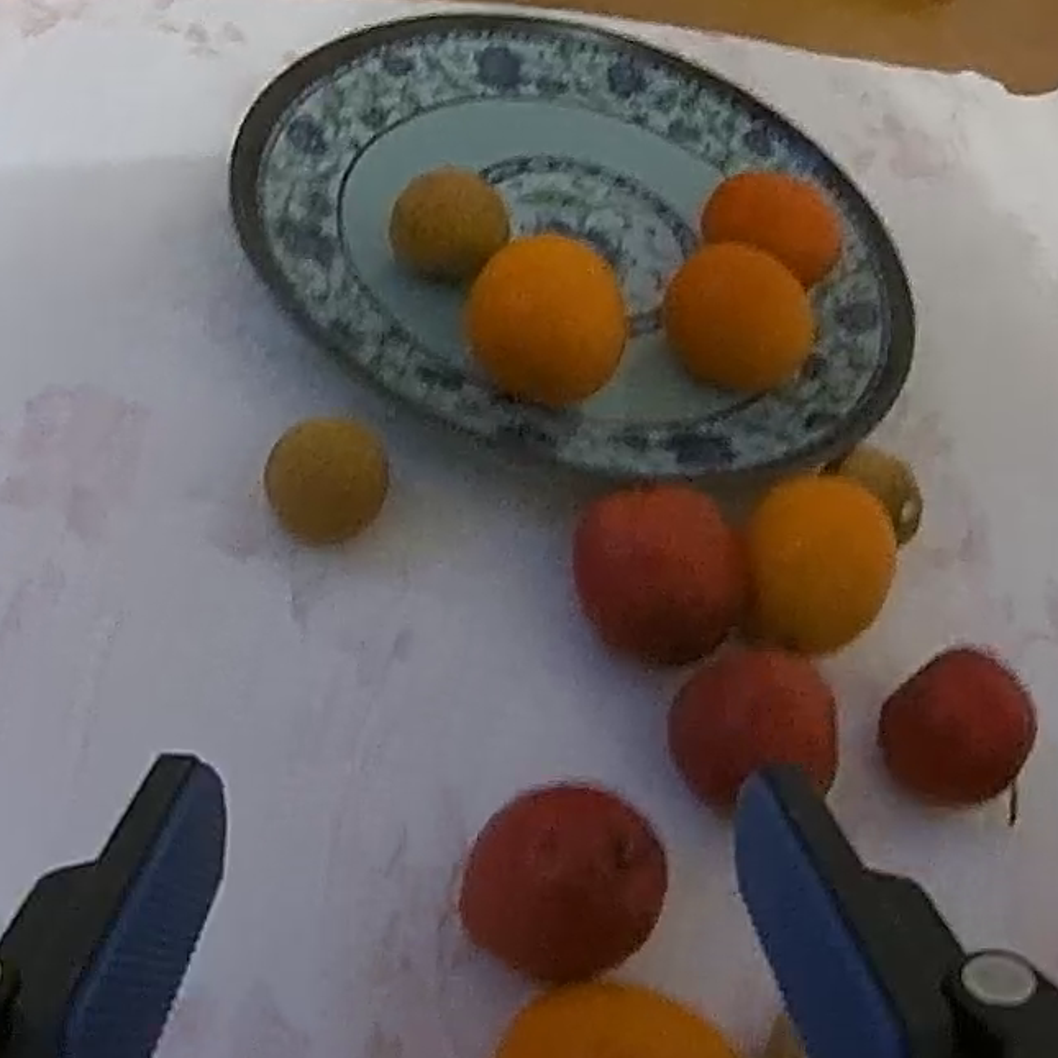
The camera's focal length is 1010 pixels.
Toward the red apple: must the brownish fruit at (323, 481) shift left or right in the frame? right
With an aperture of 10mm, is the gripper too narrow for the red apple? True or false? True.
With an aperture of 43mm, is the gripper wide enough for the brownish fruit at (323, 481)? True or false? True.
